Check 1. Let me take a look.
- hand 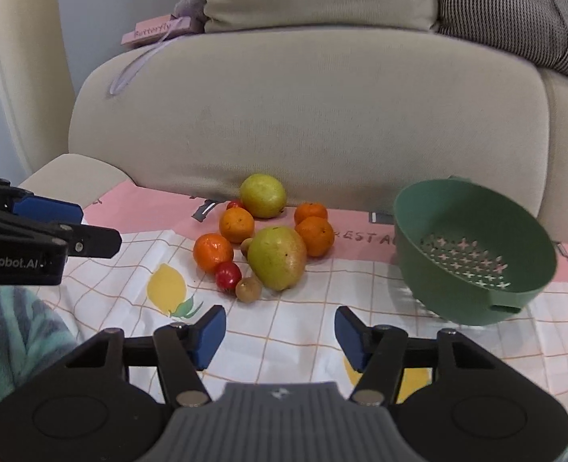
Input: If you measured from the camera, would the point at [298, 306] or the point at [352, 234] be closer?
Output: The point at [298, 306]
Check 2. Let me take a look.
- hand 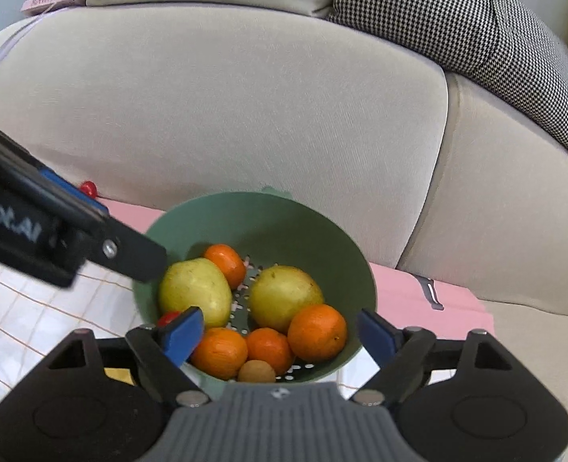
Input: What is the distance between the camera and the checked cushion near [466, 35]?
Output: 29.8 cm
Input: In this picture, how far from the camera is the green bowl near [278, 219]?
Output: 31.8 cm
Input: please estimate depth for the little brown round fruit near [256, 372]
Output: 19.6 cm
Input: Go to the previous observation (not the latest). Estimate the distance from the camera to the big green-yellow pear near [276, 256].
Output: 30.7 cm
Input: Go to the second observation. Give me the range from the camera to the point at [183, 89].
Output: 33.4 cm
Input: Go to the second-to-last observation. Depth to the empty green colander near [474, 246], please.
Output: 35.1 cm
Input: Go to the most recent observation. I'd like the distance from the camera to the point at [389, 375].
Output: 6.4 cm
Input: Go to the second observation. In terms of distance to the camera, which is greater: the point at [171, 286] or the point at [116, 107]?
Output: The point at [116, 107]
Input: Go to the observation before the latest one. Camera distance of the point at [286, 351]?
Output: 26.7 cm
